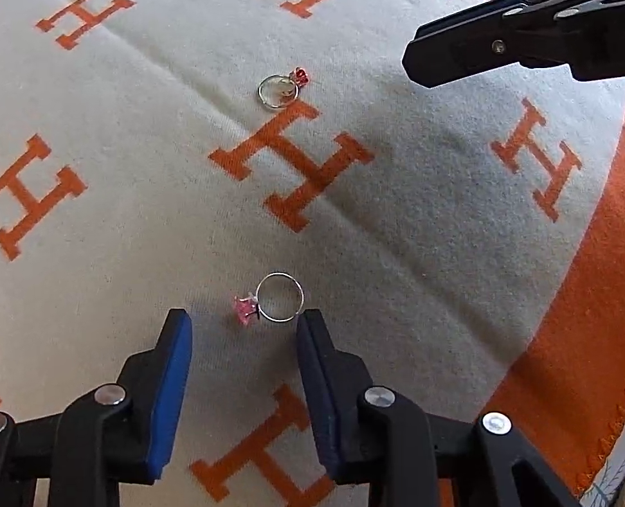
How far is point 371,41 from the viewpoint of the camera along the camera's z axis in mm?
168

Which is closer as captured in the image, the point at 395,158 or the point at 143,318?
the point at 143,318

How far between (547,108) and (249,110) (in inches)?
6.02

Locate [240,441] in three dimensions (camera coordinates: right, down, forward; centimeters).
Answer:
(-2.2, 6.3, 12.0)

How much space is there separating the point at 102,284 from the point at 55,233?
31 mm

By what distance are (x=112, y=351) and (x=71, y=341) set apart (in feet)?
0.056

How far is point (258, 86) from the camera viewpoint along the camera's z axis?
0.155 metres

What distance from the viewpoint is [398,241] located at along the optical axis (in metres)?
0.143

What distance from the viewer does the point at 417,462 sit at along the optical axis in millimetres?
64

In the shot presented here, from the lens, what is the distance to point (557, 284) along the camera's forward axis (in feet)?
0.479

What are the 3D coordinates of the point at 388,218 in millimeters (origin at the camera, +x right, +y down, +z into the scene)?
(28, -13, 145)

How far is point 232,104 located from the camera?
0.151m

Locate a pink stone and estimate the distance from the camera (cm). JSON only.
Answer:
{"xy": [269, 299], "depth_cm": 13.3}

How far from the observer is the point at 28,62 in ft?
0.489

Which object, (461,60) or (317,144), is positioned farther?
(317,144)

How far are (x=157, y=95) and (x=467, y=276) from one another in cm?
14.6

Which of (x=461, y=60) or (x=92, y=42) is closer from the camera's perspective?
(x=461, y=60)

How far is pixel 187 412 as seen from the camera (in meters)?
0.120

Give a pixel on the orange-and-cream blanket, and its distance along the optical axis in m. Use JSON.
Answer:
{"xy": [112, 96], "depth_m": 0.148}
